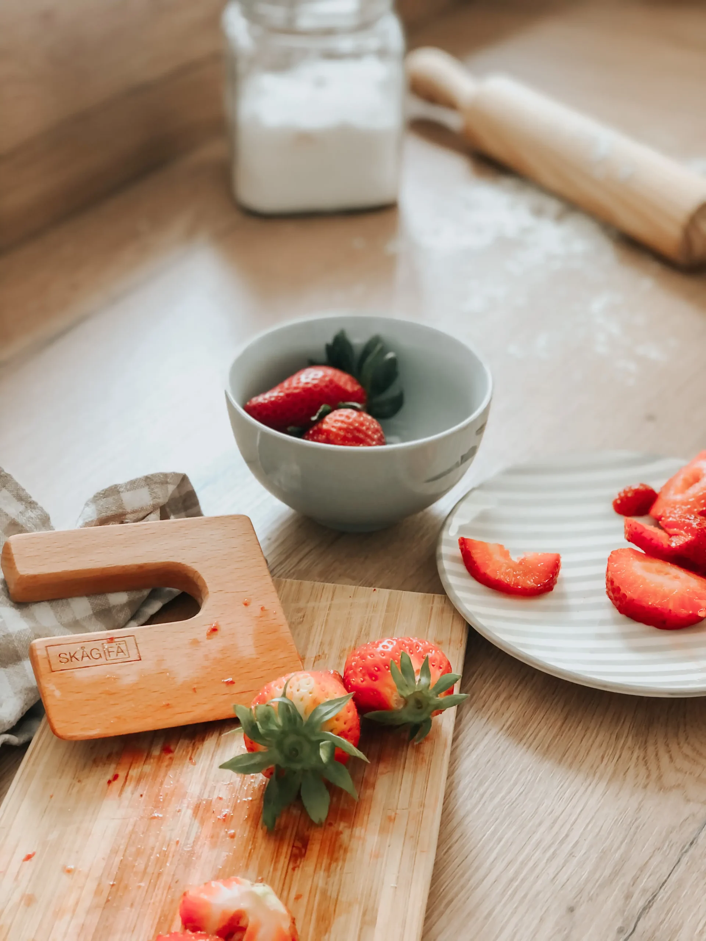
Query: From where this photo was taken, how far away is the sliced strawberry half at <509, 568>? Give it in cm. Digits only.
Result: 63.3
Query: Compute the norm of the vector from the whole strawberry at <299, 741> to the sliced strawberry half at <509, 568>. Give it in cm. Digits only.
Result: 13.5
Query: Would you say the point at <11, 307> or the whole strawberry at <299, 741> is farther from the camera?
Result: point at <11, 307>
